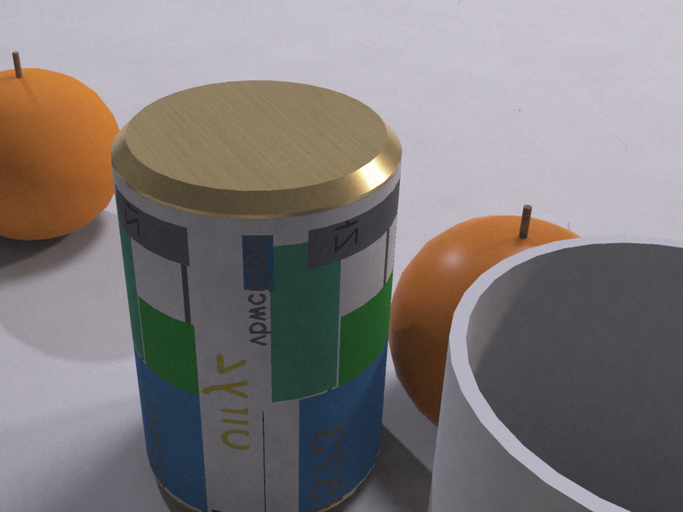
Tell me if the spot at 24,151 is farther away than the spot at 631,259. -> Yes
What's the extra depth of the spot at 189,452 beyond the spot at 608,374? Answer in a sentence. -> The depth of the spot at 189,452 minus the depth of the spot at 608,374 comes out to 3.5 cm.
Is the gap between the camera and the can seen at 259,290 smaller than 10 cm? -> No
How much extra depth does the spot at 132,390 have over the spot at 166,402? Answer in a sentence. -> The spot at 132,390 is more remote from the camera than the spot at 166,402 by 6.6 cm.
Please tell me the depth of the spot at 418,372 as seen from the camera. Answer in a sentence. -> The spot at 418,372 sits 26.3 cm from the camera.
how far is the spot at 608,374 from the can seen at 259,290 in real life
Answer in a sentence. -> The actual distance between the can seen at 259,290 and the spot at 608,374 is close to 8.4 cm.
